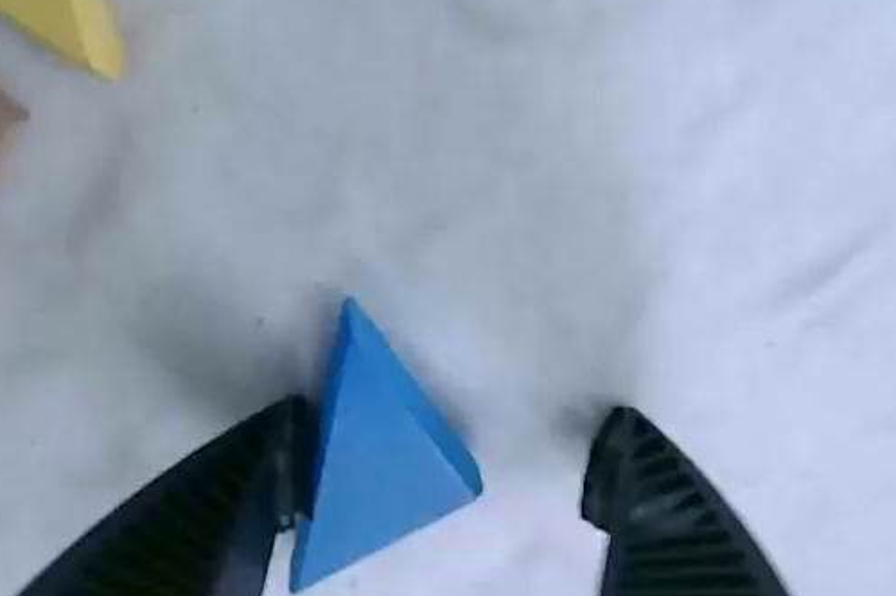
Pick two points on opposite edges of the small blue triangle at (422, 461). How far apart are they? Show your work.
Physical size: about 2.4 cm
Endpoints: (318, 444), (480, 472)
Apparent size = sqrt((480 - 318)^2 + (472 - 444)^2) = 164 px
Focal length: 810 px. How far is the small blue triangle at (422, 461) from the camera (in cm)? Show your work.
Depth = focal length * physical size / apparent size = 810 * 2.4 / 164 = 11.9 cm
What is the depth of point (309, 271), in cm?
10.9
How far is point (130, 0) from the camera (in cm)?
9.5
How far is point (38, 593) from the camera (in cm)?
8.7
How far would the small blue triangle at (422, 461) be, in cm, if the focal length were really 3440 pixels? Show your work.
Depth = focal length * physical size / apparent size = 3440 * 2.4 / 164 = 50.3 cm
